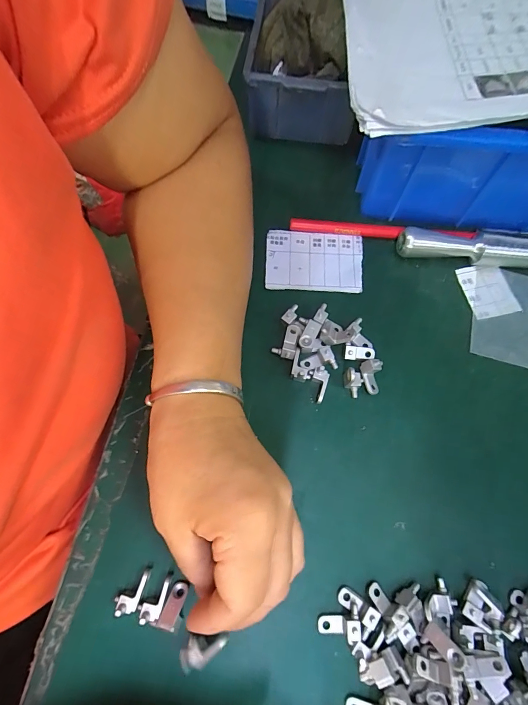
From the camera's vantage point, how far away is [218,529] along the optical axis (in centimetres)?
14.4

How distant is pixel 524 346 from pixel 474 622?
0.186m

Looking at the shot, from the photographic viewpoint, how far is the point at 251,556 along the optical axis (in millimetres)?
140

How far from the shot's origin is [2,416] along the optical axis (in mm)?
146

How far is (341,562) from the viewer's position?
8.05 inches

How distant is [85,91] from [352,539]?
0.847 feet

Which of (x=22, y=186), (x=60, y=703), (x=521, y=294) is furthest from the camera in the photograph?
(x=521, y=294)

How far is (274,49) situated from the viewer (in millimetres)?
305

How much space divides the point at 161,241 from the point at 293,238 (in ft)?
0.394

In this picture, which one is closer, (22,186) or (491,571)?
(22,186)

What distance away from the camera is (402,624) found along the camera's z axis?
18.4cm

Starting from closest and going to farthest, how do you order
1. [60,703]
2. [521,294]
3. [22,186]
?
[22,186] → [60,703] → [521,294]

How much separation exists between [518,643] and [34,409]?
0.944 feet

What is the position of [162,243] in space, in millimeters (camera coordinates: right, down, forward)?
(-59, -63, 205)

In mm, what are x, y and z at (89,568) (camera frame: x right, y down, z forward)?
(-105, 130, 203)

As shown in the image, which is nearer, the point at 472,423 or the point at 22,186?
the point at 22,186

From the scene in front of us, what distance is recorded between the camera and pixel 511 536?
21.1cm

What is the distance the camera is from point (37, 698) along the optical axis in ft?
0.594

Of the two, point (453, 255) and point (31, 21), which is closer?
point (31, 21)

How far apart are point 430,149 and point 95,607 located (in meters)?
0.343

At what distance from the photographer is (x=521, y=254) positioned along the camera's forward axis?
0.265m

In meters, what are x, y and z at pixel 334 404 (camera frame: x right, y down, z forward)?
(0.050, 0.038, 0.241)

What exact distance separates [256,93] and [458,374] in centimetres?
27.6
